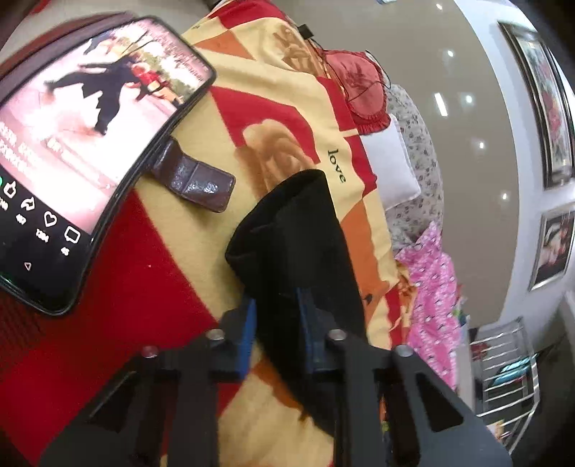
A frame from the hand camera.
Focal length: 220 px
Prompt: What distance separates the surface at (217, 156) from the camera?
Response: 126 mm

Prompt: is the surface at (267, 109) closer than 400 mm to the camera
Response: Yes

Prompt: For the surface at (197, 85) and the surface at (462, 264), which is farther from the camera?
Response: The surface at (462, 264)

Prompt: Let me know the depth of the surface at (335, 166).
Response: 303 mm

